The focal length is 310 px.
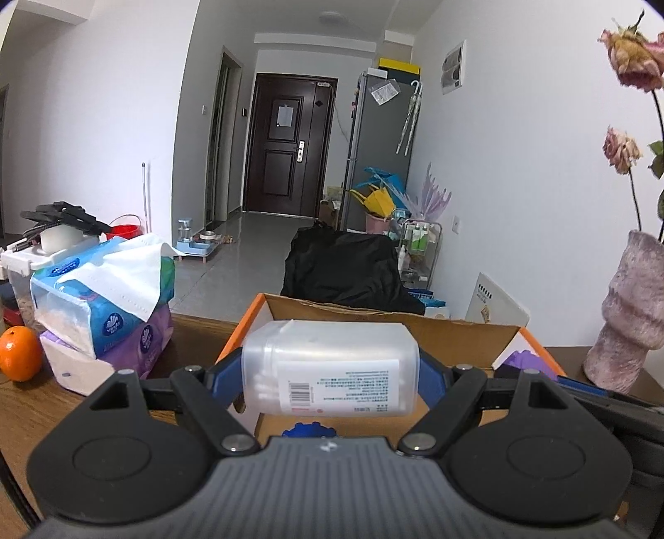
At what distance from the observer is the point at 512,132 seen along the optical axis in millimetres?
1081

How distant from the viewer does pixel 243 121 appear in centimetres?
389.2

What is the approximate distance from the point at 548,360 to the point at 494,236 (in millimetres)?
1116

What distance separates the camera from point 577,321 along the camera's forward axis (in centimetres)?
69.3

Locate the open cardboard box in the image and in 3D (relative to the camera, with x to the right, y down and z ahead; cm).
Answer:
(436, 328), at (12.6, 6.2, 35.2)

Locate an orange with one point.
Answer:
[19, 353]

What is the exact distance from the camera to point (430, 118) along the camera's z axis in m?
2.188

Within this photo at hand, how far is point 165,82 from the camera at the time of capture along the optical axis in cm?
190.6

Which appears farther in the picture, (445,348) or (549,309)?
(549,309)

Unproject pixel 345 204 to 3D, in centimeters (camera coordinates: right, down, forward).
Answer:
(14.1, -67.7, 287.8)

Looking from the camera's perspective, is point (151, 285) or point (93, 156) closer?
point (151, 285)

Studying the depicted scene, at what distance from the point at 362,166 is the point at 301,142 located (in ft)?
6.330

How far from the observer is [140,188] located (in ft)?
7.300

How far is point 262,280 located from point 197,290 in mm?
521

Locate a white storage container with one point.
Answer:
[21, 265]

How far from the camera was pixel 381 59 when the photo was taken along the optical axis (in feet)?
8.080

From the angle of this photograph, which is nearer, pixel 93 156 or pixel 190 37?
pixel 190 37

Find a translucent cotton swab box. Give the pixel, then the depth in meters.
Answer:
[332, 367], 0.118 meters

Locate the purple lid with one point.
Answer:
(525,360)

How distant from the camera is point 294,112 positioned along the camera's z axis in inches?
160.08

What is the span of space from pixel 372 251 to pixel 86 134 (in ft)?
9.095

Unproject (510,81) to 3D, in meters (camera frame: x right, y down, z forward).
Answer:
(0.834, -0.905, 1.048)
